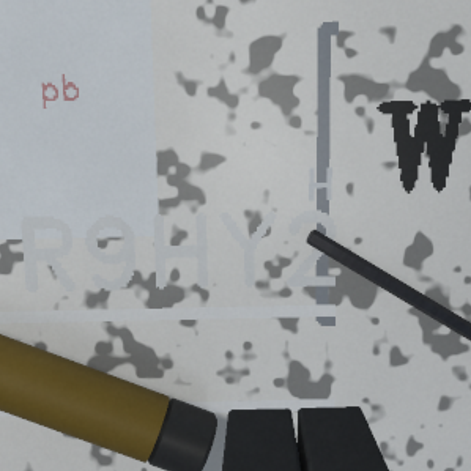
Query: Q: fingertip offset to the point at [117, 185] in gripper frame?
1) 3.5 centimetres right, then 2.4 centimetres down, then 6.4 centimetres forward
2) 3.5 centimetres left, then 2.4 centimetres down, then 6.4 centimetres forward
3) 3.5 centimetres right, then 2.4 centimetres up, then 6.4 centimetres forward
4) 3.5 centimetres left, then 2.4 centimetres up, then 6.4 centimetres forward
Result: 4
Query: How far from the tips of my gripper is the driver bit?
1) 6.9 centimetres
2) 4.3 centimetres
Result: 1
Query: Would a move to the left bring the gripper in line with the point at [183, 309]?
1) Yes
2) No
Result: 1
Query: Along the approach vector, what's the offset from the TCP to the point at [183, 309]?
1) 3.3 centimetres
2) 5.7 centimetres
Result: 2
